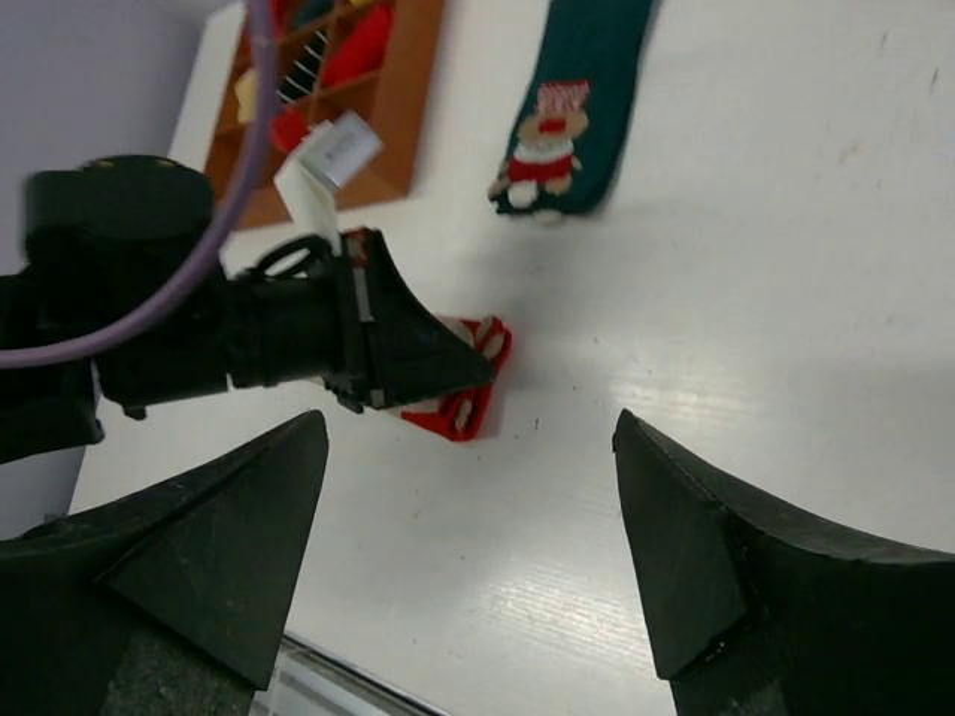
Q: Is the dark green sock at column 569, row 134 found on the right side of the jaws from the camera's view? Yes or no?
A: Yes.
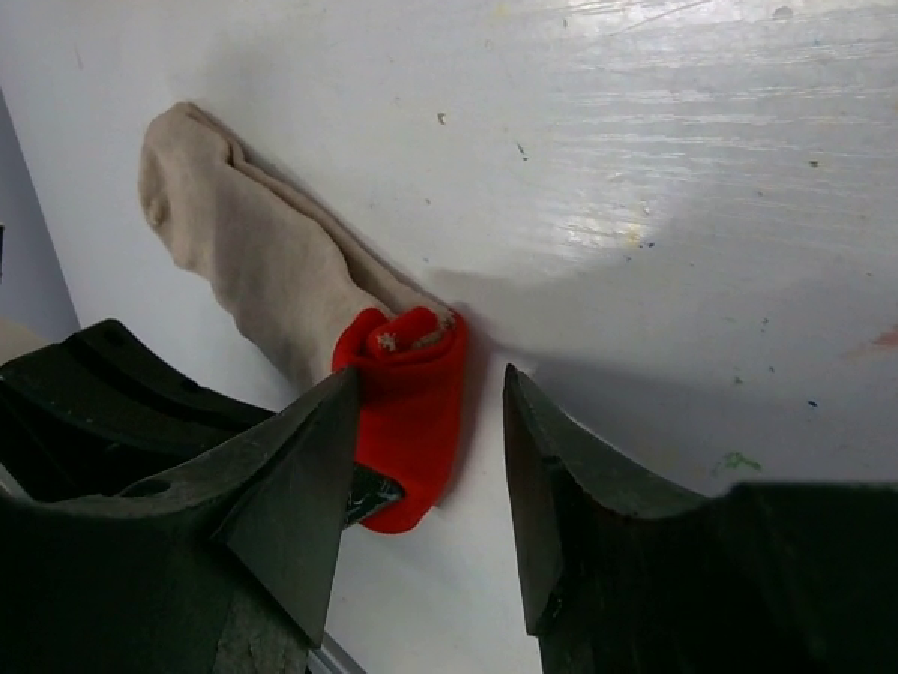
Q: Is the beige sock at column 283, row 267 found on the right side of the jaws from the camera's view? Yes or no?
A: No.
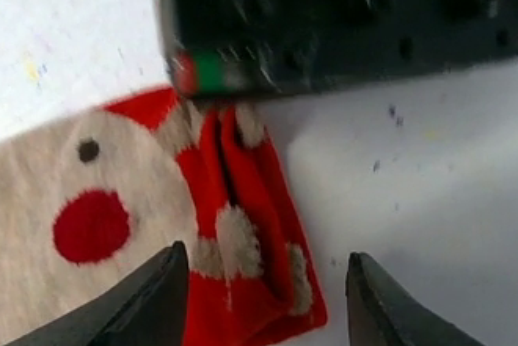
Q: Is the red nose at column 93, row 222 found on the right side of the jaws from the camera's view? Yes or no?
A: No.
